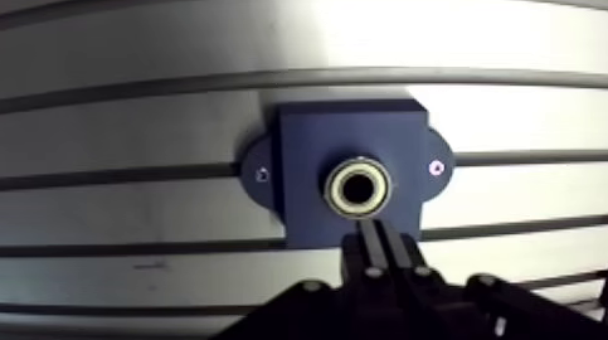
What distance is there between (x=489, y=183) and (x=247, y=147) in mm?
147

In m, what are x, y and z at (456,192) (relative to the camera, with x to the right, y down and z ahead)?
(0.092, 0.013, 0.282)

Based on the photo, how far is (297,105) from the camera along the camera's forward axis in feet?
0.81

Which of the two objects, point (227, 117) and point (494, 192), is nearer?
point (227, 117)

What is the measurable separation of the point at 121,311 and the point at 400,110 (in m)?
0.23

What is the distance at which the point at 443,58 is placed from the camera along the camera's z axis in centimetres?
24.9

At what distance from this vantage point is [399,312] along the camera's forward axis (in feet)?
0.36

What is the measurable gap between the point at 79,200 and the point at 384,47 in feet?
0.64

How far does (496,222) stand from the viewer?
0.957ft

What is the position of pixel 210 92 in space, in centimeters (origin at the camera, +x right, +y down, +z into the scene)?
(-4.9, -4.1, 24.9)

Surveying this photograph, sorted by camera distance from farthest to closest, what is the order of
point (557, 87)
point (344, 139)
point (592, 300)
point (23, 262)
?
point (592, 300), point (23, 262), point (557, 87), point (344, 139)

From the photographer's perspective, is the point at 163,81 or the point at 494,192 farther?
the point at 494,192

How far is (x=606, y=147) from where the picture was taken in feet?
0.91

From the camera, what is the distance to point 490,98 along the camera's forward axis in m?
0.26

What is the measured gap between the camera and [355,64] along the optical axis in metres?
0.25

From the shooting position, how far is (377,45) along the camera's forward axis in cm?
24.4

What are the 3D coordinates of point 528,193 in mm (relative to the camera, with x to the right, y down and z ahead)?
(143, 14, 286)

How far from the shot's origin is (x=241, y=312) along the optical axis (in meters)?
0.31

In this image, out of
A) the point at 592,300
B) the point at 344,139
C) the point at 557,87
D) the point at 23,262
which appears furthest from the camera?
the point at 592,300

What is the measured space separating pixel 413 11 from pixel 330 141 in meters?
0.08

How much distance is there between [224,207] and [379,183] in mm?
92

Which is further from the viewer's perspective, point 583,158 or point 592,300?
point 592,300

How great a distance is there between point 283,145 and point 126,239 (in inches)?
4.72
